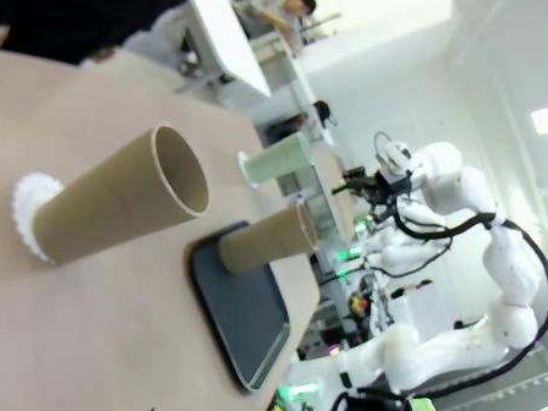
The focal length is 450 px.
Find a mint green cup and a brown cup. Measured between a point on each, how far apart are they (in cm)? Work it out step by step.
Mint green cup: at (290, 155), depth ~ 101.9 cm
Brown cup: at (148, 187), depth ~ 33.7 cm
Gap in the image plane ~ 25.1 cm
Depth gap = 101.9 - 33.7 = 68.2 cm
Total distance = sqrt(gap in the image plane**2 + depth gap**2) = sqrt(25.1**2 + 68.2**2) = 72.7 cm
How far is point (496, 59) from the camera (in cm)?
361.3
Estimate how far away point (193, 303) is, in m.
0.65
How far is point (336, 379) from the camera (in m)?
1.20
